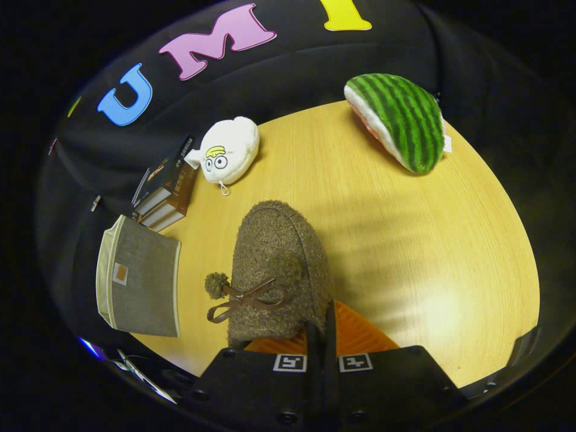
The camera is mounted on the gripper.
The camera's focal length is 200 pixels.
Question: Determine whether the spot at pixel (368, 235) is positioned at a distance of less than 0.49m from the camera. (yes/no)
Answer: Yes.

Question: What's the camera's distance to the spot at pixel (414, 143) in m? Just the number.
Answer: 0.226

Question: Tell me which of the spot at pixel (322, 122) and the watermelon plush located at (399, 120) is more distant from the lens.
Answer: spot at pixel (322, 122)

Question: Give me the range from the camera to the white plush toy located at (228, 149). Use m. Just the number.
Answer: 0.396

